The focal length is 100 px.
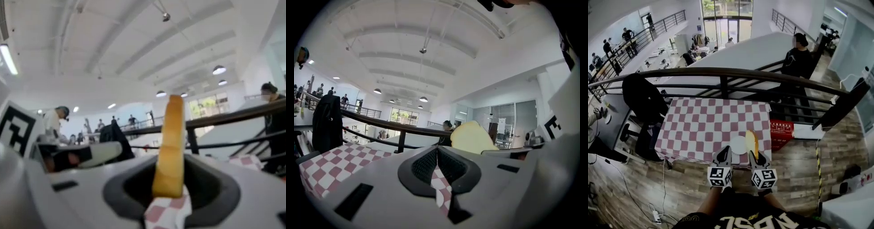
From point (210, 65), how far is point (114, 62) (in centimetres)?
499.2

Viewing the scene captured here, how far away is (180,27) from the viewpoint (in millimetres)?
2276

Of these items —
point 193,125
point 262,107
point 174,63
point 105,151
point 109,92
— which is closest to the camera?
point 105,151

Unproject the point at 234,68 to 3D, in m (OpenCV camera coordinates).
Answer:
(5.051, -2.671, 3.718)

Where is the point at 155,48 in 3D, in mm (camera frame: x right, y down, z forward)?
(382, -2563, 3397)

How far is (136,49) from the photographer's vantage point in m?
3.487

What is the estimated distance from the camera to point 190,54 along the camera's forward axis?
3560 mm

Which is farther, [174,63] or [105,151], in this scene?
[174,63]

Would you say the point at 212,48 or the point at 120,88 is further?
the point at 120,88

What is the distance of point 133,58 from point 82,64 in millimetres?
2108

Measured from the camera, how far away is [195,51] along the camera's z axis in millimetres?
3290

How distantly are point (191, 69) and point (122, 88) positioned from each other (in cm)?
404.7

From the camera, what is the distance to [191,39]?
284.3 centimetres

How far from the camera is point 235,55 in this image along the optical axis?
9.905 ft

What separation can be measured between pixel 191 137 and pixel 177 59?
4482mm

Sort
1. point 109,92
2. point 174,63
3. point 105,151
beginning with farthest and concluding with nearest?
1. point 109,92
2. point 174,63
3. point 105,151

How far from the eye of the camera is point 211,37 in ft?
8.406

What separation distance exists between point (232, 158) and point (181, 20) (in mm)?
3536

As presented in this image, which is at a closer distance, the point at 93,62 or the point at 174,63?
the point at 93,62

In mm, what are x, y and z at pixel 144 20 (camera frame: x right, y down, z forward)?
(-144, -2572, 2122)

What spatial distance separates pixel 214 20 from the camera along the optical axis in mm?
1772

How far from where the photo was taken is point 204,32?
7.822ft

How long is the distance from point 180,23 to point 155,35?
35.15 inches
